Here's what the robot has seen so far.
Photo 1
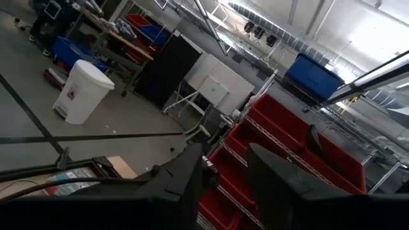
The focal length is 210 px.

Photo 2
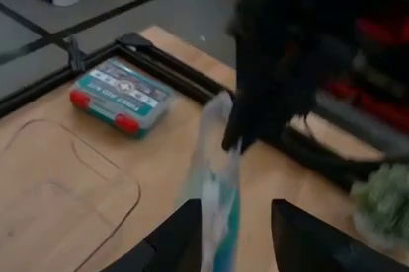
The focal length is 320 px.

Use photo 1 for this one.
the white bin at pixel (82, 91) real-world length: 0.66 m
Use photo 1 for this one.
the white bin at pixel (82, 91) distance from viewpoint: 2.19 m
